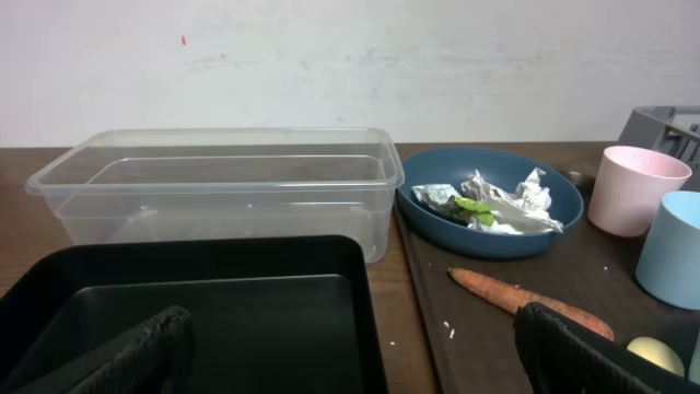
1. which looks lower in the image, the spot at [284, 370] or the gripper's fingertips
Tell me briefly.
In the image, the spot at [284, 370] appears lower than the gripper's fingertips.
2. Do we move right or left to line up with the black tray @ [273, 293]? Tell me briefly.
Left!
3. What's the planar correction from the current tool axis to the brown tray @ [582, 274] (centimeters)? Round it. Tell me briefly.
The gripper should go 23cm right and 15cm down.
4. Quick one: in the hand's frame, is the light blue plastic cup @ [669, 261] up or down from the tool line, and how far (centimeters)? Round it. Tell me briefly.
Move the gripper 11cm down.
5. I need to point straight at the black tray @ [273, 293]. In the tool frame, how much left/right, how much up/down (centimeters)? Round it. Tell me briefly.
The gripper should go 7cm left and 15cm down.
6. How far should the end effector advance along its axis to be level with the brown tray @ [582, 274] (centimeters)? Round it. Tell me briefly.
21cm forward.
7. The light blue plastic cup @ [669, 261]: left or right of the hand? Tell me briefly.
Pretty sure it's right.
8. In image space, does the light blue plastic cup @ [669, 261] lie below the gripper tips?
No.
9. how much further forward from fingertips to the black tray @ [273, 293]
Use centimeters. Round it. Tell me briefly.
About 18cm along the axis.
